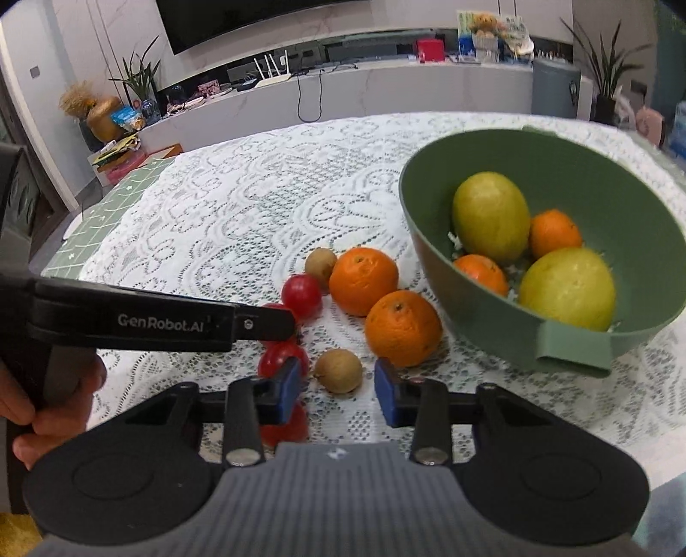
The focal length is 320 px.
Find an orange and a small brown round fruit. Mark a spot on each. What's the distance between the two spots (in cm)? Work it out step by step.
Orange: at (403, 329), depth ≈ 16.7 cm
Small brown round fruit: at (339, 368), depth ≈ 17.3 cm
Difference across the image ≈ 4.0 cm
Depth difference = 17.3 − 16.7 = 0.6 cm
Straight-line distance = √(difference across the image² + depth difference²) = √(4.0² + 0.6²) = 4.0 cm
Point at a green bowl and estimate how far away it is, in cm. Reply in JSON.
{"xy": [470, 310], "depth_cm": 13.4}
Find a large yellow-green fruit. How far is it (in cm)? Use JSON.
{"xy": [491, 219], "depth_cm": 19.0}
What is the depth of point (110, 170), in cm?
169.0
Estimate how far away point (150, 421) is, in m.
0.068
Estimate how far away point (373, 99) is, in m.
1.427
